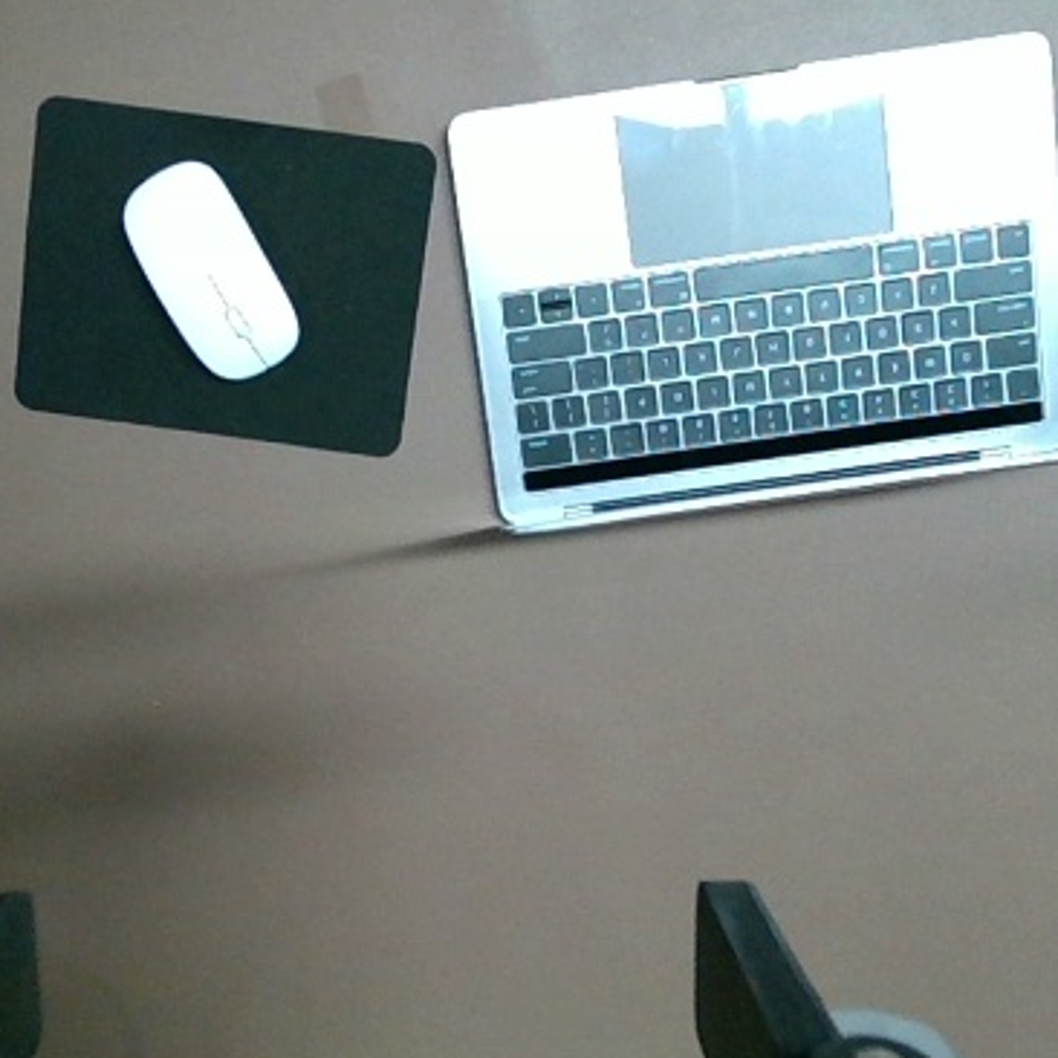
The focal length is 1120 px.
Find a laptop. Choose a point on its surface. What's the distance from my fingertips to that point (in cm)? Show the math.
Where the fingertips would meet: at (372, 912), depth ≈ 16.4 cm
Laptop: at (770, 287), depth ≈ 57.1 cm
Ahead = object depth - fingertip depth = 57.1 - 16.4 = 40.7 cm
Right of the fingertips ≈ 17.7 cm
Down from the fingertips ≈ -16.5 cm
Total distance = √(ahead² + right² + down²) = √(40.7² + 17.7² + (-16.5)²) = 47.4 cm
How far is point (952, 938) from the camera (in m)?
0.625
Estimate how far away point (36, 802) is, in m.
0.624
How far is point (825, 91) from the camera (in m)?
0.558
